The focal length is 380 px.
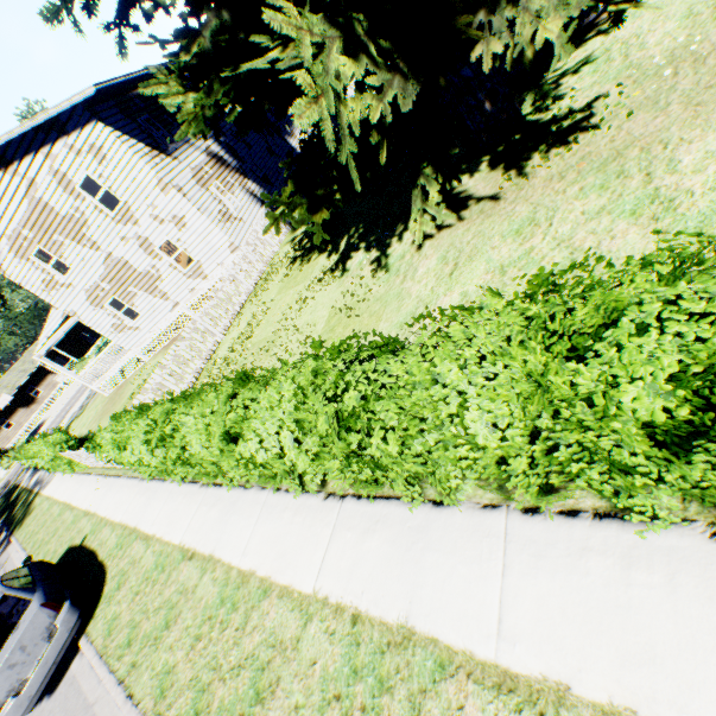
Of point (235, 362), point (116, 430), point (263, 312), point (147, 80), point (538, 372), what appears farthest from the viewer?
point (147, 80)

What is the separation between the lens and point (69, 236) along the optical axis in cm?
1729

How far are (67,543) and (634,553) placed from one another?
14.8 metres

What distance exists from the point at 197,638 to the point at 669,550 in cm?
569

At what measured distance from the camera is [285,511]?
5.61 metres

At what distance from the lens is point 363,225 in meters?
11.1

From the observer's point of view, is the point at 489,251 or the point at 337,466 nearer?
the point at 337,466

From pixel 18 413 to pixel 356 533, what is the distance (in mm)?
64627

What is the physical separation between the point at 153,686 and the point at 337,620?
11.2 feet

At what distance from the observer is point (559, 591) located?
284 centimetres

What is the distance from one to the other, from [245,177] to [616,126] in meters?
18.9

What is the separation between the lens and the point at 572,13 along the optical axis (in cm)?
448

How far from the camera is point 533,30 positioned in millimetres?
4955

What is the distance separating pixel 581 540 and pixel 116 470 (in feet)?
46.1

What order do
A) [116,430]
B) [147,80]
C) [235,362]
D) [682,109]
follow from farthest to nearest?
[147,80]
[235,362]
[116,430]
[682,109]

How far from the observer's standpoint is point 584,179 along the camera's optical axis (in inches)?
222

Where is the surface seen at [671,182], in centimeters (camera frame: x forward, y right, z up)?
(453, 379, 212)

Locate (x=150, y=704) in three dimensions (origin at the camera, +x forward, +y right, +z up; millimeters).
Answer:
(5105, -2764, -4620)

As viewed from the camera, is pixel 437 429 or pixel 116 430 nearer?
pixel 437 429

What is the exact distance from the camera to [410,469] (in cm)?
341

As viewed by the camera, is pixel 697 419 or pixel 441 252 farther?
pixel 441 252

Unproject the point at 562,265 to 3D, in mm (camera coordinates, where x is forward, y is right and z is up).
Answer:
(4931, 2679, 1212)

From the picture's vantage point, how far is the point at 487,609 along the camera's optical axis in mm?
3101
